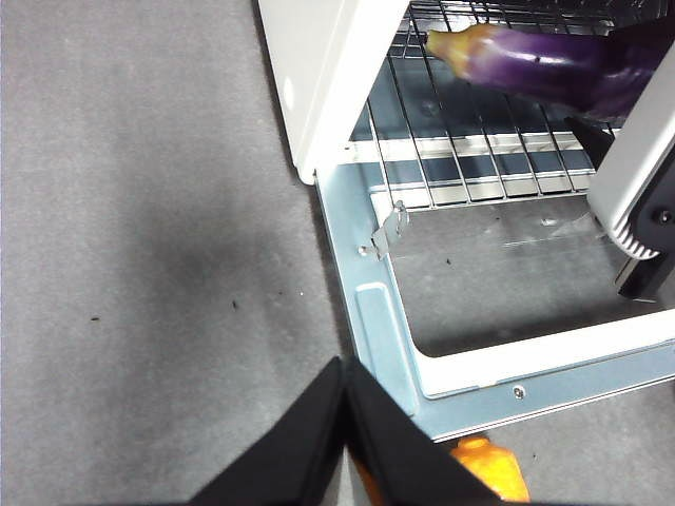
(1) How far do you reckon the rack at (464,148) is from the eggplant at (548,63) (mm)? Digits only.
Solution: 80
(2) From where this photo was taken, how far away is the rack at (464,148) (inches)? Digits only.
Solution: 12.7
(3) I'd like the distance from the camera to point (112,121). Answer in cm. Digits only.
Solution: 31.4
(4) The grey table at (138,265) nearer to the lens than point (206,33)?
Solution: Yes
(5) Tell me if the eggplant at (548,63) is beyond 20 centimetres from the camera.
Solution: Yes
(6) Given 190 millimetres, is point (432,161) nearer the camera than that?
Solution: No
